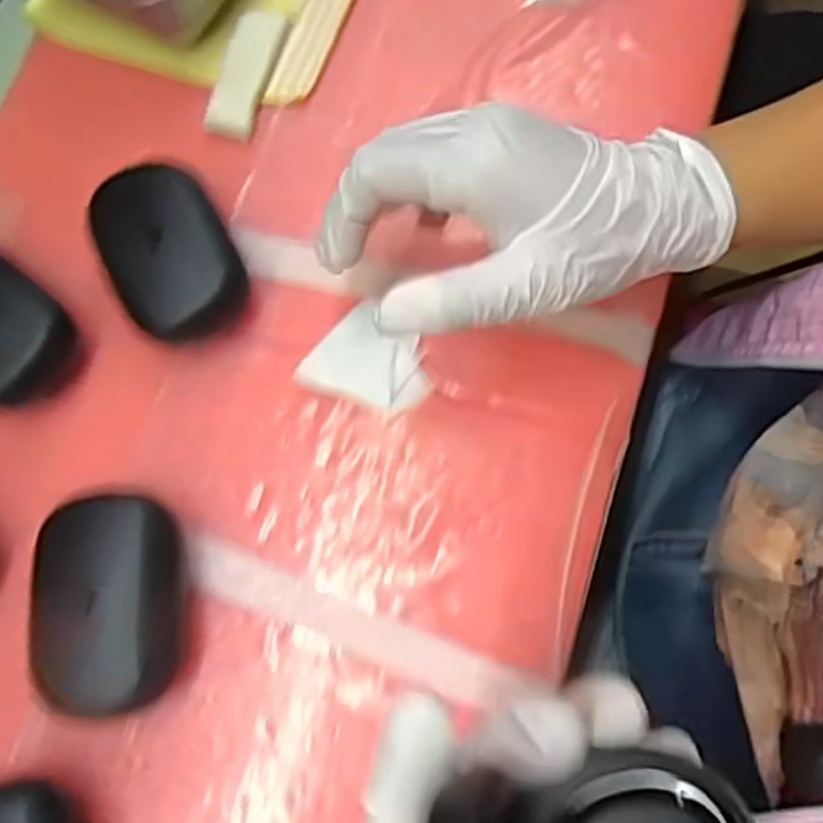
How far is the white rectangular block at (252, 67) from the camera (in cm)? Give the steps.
Edge pixels: (269, 10), (223, 135)
True span ≈ 6.7 cm
Span in the image = √((269 − 223)² + (135 − 10)²) = 133 px
Focal length ≈ 750 px
Depth = focal length × true span ÷ span in the image = 750 × 6.7 ÷ 133 = 37.8 cm
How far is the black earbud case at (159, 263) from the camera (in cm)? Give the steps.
Edge pixels: (126, 168), (208, 335)
True span ≈ 8.3 cm
Span in the image = √((208 − 126)² + (335 − 168)²) = 186 px
Depth = focal length × true span ÷ span in the image = 750 × 8.3 ÷ 186 = 33.5 cm
